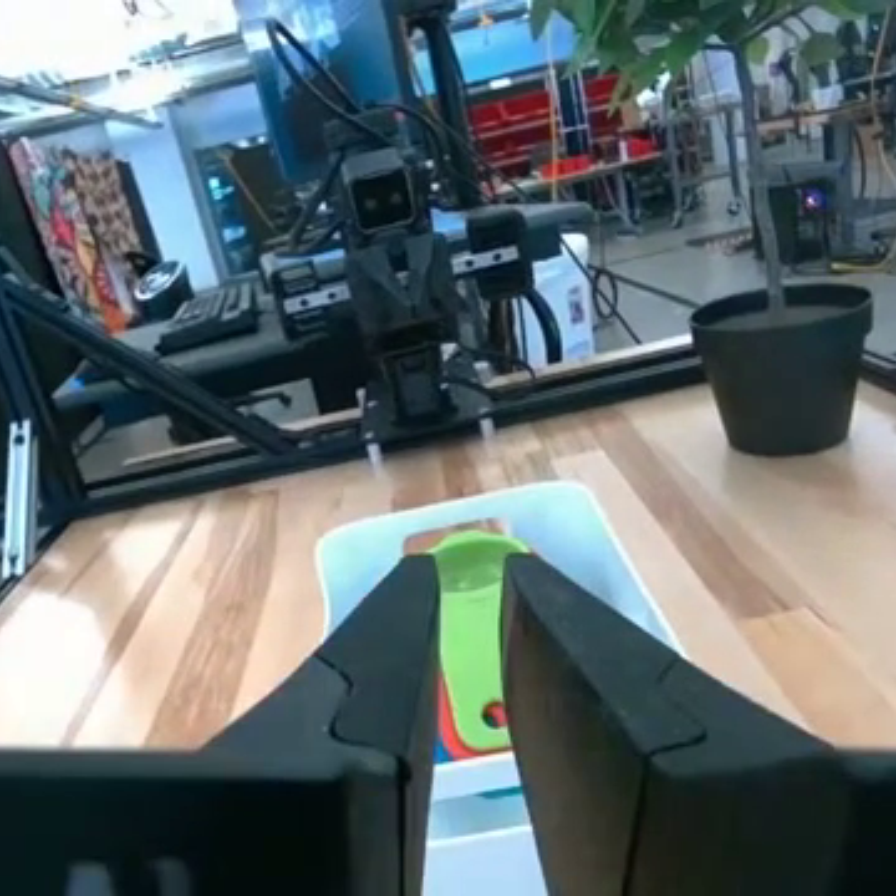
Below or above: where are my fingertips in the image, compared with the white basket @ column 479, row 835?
Above.
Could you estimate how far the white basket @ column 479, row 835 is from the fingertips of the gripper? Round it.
About 16 centimetres.
